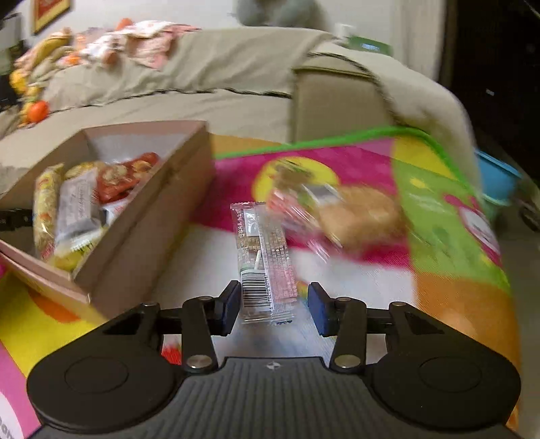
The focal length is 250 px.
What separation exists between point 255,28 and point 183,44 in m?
0.301

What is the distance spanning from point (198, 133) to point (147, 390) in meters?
0.213

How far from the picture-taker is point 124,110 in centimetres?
73.1

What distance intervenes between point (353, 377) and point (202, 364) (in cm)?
3.7

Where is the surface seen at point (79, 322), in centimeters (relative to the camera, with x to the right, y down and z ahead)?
(-14.5, 7.1, 13.6)

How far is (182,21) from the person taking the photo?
0.827 meters

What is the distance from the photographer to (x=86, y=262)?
100mm

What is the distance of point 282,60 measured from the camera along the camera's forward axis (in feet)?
2.489

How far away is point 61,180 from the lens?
0.188 m

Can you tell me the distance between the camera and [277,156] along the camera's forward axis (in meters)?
0.305

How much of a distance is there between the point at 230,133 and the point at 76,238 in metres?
0.448

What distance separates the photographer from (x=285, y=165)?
0.288 metres

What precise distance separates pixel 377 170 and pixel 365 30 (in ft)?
3.082

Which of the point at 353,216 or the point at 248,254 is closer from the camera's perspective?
the point at 248,254

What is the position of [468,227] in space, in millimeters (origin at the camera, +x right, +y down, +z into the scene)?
(219, 0, 222)

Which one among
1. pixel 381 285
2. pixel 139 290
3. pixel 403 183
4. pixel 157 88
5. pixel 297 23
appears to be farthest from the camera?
pixel 157 88

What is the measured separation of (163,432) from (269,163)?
287mm

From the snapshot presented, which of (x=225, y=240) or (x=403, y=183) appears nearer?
(x=225, y=240)

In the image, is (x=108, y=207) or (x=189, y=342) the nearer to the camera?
(x=189, y=342)

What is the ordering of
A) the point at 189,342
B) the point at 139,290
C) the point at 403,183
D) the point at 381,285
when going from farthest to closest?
the point at 403,183
the point at 381,285
the point at 139,290
the point at 189,342

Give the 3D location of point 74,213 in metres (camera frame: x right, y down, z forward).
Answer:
(-0.167, -0.012, 0.163)

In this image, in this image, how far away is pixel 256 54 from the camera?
2.508 ft

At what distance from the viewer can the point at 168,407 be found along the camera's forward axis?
0.127 feet
